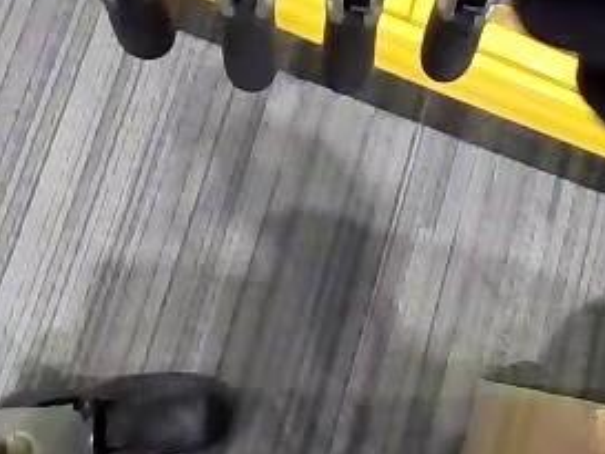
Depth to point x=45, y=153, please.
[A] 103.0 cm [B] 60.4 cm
[B] 60.4 cm

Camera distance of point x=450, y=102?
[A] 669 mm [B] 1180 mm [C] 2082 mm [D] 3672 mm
[A] 669 mm

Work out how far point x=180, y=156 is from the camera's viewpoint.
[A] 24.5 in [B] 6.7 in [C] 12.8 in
[A] 24.5 in

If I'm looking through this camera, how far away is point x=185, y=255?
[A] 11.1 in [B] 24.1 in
[B] 24.1 in

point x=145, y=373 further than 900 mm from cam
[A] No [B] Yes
[A] No

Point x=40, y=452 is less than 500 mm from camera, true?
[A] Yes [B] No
[A] Yes

